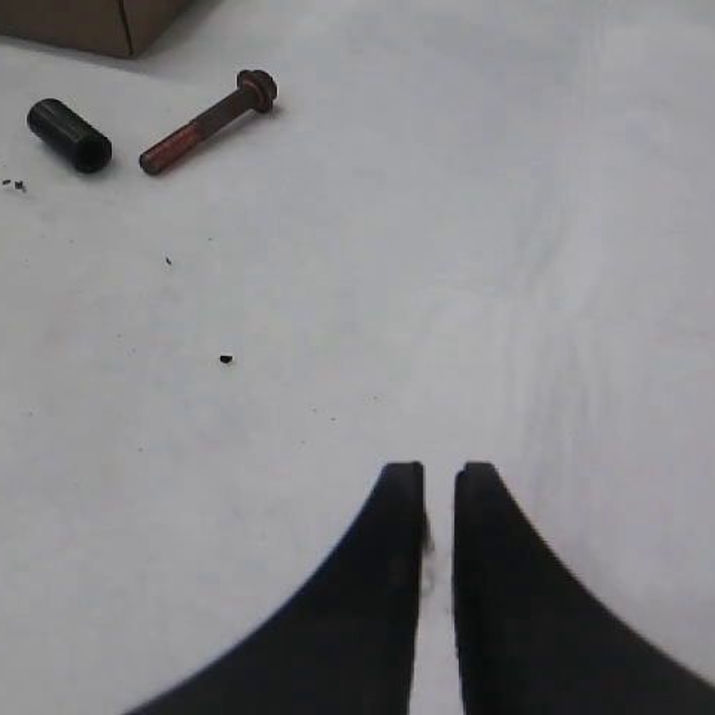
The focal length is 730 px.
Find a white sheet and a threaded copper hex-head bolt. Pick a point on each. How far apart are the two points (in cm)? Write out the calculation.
White sheet: pixel (581, 245), depth ≈ 32.0 cm
Threaded copper hex-head bolt: pixel (253, 93), depth ≈ 33.4 cm
Gap in the image plane ≈ 16.2 cm
Depth gap = 33.4 − 32.0 = 1.4 cm
Total distance = √(gap in the image plane² + depth gap²) = √(16.2² + 1.4²) = 16.3 cm
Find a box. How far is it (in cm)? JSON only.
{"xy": [118, 29], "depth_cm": 35.7}
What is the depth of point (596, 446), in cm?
25.2
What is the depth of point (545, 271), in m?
0.30
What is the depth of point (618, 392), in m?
0.27
